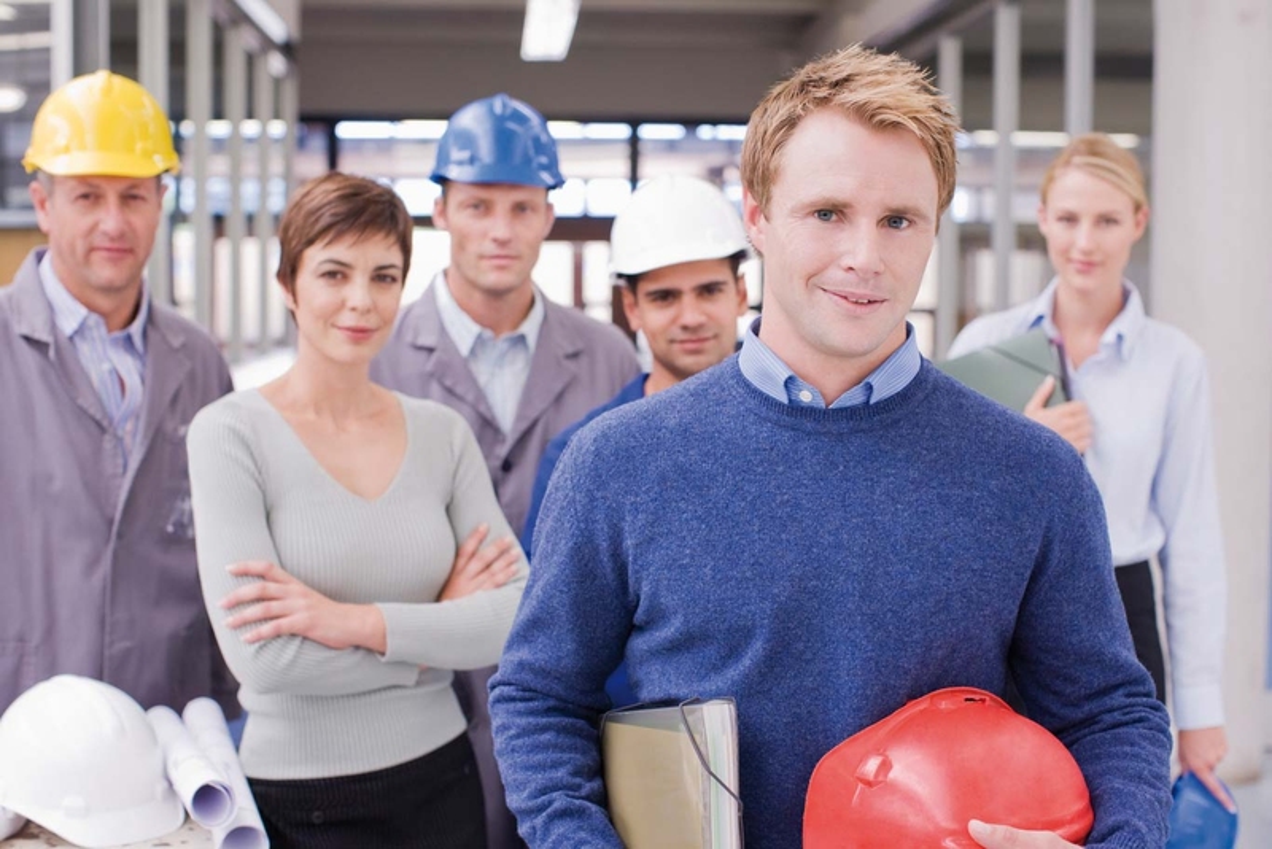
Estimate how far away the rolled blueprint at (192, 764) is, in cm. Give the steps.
Opposite edges: (151, 708), (224, 823)
Actual span ≈ 19.1 cm
Span in pixels = √((224 − 151)² + (823 − 708)²) = 136 px
Focal length ≈ 1270 px
Depth = focal length × actual span ÷ span in pixels = 1270 × 19.1 ÷ 136 = 178.4 cm
